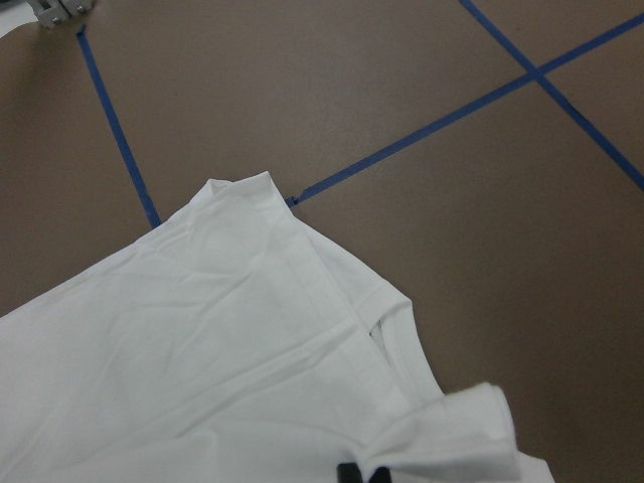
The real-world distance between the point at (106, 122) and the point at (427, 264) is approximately 0.374 m.
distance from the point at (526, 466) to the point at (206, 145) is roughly 0.393 m
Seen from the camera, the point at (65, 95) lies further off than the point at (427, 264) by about 0.139 m.
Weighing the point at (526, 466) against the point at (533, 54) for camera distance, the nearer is the point at (526, 466).
